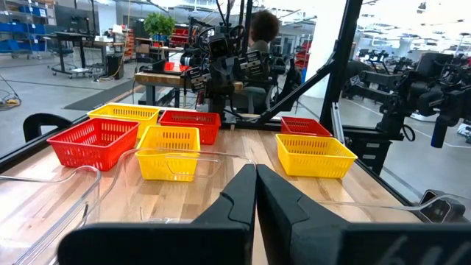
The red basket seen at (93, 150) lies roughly 41.7 centimetres from the fingertips.
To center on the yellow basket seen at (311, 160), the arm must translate right.
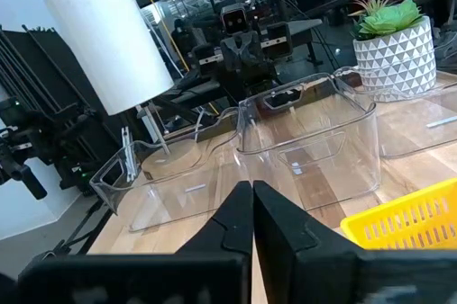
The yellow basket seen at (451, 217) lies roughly 25.3 centimetres from the fingertips.
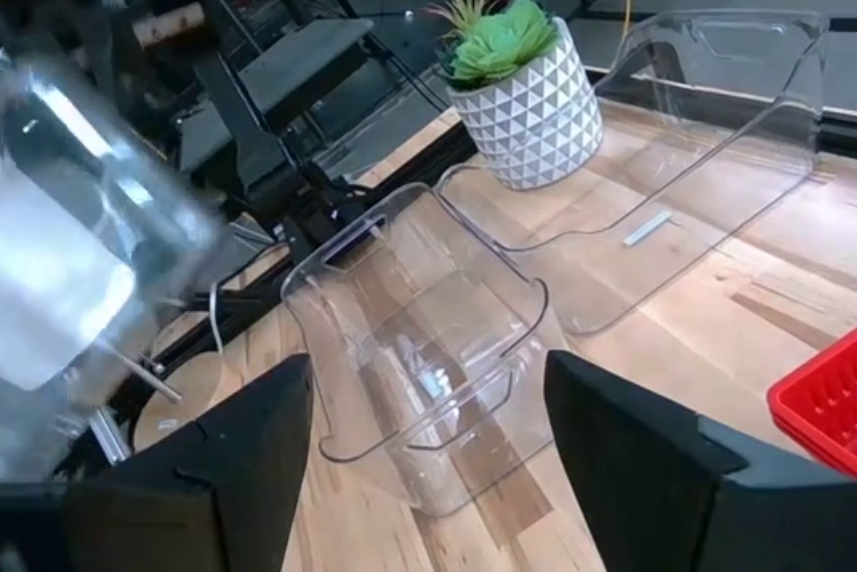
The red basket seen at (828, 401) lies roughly 24.3 centimetres from the fingertips.
